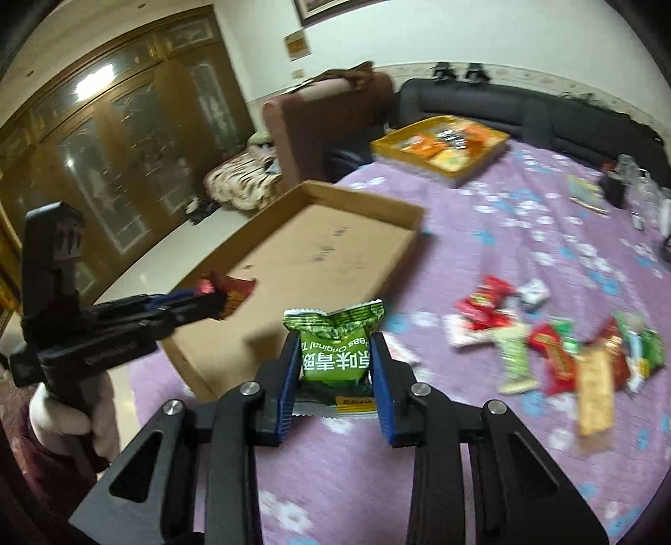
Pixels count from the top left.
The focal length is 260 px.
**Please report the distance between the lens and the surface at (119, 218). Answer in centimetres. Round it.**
It's roughly 206 centimetres from the lens.

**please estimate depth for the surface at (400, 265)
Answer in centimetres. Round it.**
The depth is 26 centimetres.

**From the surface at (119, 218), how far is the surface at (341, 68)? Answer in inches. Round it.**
That's roughly 106 inches.

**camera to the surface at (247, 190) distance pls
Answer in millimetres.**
It's roughly 1836 millimetres from the lens.

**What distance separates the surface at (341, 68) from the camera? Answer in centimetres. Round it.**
It's about 164 centimetres away.

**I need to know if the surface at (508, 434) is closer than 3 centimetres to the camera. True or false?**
False.

